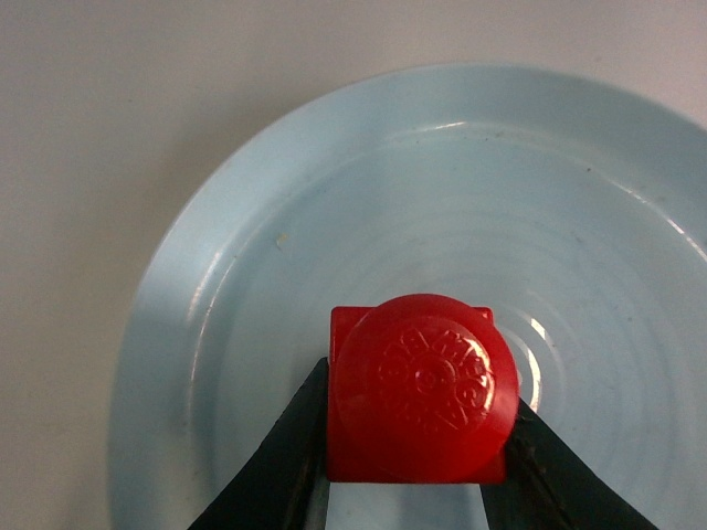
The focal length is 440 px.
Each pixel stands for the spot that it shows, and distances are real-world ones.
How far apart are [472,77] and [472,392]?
0.106 m

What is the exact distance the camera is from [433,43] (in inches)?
6.68

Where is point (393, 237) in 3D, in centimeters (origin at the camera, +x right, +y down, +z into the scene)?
(1.0, -1.1, 13.6)

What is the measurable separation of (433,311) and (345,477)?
0.033m

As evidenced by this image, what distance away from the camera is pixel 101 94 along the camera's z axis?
17.1 centimetres

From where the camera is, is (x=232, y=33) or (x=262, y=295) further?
(x=232, y=33)

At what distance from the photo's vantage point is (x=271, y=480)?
6.5 cm

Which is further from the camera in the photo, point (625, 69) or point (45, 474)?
point (625, 69)

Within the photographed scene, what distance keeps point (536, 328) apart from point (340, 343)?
0.226 ft

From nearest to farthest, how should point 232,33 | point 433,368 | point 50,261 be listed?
point 433,368, point 50,261, point 232,33

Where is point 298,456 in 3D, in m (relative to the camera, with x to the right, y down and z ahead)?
(-0.010, 0.029, 0.069)

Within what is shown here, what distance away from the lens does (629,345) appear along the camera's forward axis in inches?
4.78

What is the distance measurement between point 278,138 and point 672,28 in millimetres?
158

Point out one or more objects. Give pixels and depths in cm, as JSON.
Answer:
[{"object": "red block", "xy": [424, 389], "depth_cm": 6.7}]

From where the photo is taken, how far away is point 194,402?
0.389 feet

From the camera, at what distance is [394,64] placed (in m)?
0.166

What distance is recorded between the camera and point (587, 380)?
119mm

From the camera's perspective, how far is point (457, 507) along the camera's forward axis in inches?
4.31
